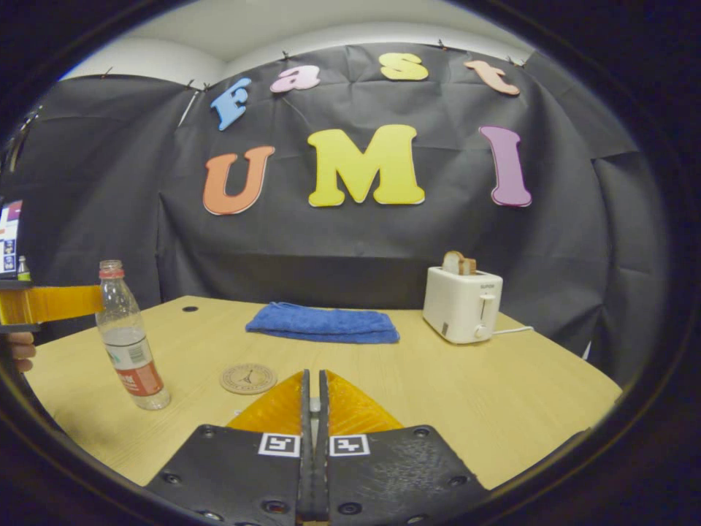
Find a wooden table. Give the pixel, then the depth in centimetres.
<433, 387>, 30 cm

Find the folded blue towel. Give the pixel, then the depth in centimetres.
<322, 323>, 53 cm

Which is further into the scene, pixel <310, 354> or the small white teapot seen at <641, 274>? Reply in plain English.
I don't see a small white teapot.

What's the z-distance of the white toaster from the camera (centimetres)? No need to be exact. Reply in plain English.
That's 43 cm.

Camera-wise, pixel <144, 318> or pixel <334, 98>, which is closer? Reply in plain English.
Pixel <144, 318> is closest.

